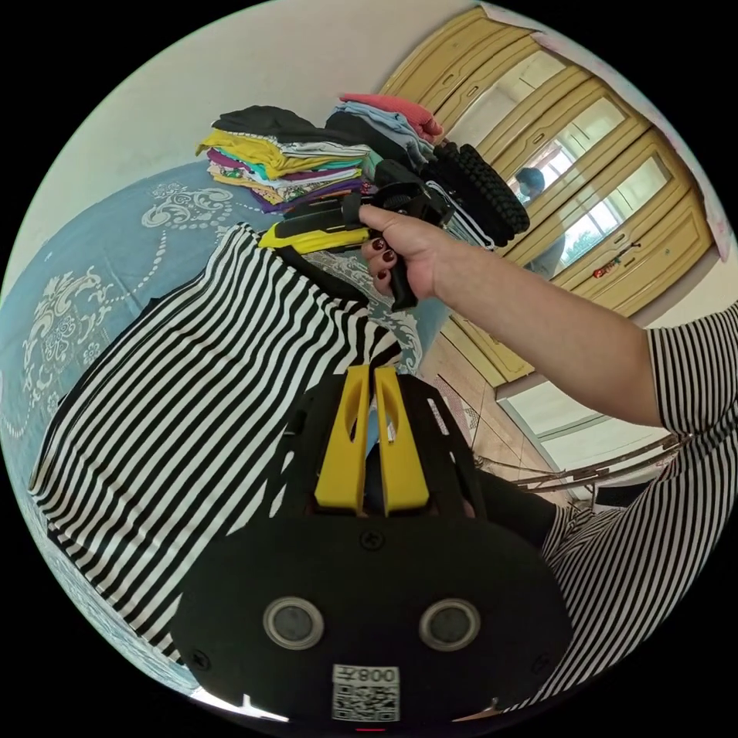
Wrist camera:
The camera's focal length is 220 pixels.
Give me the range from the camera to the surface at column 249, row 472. Approx. 0.219 meters.
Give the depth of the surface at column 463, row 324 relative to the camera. Approx. 1.444 meters.
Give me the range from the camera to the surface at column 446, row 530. Approx. 0.046 meters.
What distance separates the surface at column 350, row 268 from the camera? Approx. 0.481 meters.
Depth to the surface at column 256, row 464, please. Approx. 0.227 meters.
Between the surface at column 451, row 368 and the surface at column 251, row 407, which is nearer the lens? The surface at column 251, row 407.
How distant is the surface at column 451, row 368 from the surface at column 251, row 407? Approx. 1.438 meters.
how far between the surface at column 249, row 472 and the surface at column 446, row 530 Approx. 0.251 meters.
